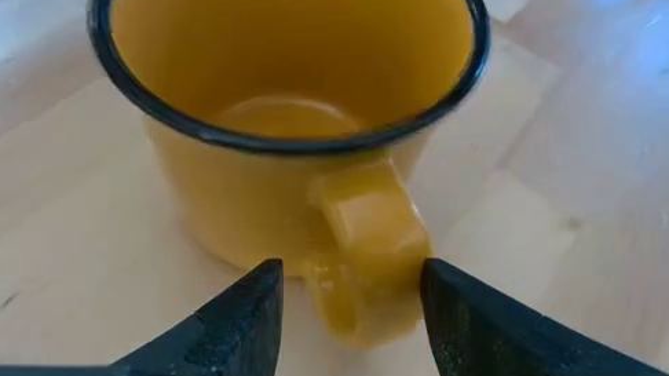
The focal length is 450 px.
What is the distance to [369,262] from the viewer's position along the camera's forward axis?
10.0 cm

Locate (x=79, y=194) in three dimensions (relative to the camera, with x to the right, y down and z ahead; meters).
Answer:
(-0.111, 0.003, 0.186)

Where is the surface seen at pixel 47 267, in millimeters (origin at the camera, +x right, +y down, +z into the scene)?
(-113, 31, 167)

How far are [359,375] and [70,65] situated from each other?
0.21 m

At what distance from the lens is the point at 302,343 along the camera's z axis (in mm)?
164

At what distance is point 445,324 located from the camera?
91 mm

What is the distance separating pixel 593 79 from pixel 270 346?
269mm

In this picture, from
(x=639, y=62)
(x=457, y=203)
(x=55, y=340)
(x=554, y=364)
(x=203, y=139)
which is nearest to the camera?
(x=554, y=364)

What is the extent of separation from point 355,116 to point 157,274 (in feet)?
0.34

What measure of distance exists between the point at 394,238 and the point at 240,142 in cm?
4.0

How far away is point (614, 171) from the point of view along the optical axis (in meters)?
0.23

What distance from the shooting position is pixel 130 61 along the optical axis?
12.0 centimetres

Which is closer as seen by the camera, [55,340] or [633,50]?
[55,340]

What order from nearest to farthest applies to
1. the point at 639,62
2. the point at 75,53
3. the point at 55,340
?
the point at 55,340, the point at 75,53, the point at 639,62

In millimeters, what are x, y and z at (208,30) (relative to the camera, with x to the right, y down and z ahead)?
(-45, -56, 157)

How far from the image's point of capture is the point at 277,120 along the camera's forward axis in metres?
0.19

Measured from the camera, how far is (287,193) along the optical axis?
108mm

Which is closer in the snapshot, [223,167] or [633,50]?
[223,167]

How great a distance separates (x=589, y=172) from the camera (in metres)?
0.23

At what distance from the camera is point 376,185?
105 millimetres

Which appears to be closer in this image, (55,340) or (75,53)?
(55,340)

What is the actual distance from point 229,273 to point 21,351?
7.7cm

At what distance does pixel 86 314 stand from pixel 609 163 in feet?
0.83
